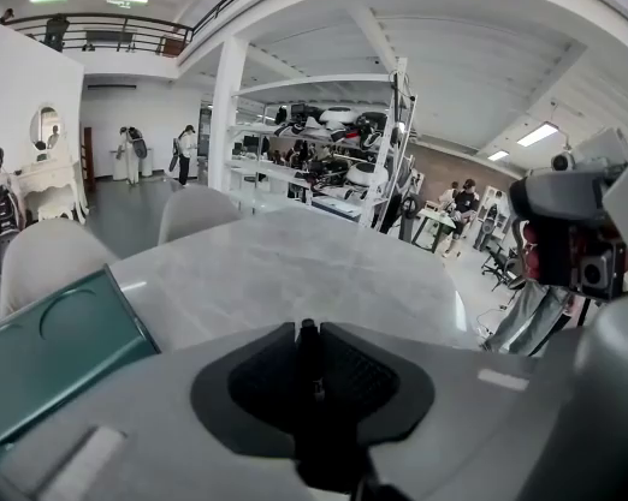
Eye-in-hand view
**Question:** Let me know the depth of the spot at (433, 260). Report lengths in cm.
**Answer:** about 57.5 cm

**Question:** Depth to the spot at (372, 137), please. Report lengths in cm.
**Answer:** about 103.7 cm

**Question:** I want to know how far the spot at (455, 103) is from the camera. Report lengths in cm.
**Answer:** about 230.1 cm

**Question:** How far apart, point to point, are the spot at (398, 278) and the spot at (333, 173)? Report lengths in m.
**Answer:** about 1.238 m

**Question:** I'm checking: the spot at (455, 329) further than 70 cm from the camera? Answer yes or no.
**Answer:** no

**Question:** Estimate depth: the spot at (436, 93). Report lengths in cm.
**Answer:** about 222.7 cm

